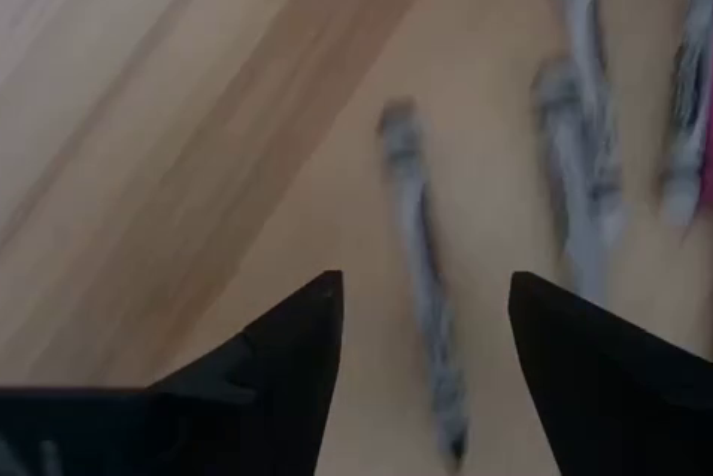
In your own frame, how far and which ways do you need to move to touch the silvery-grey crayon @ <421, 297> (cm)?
left 0.1 cm; down 0.8 cm; forward 1.3 cm
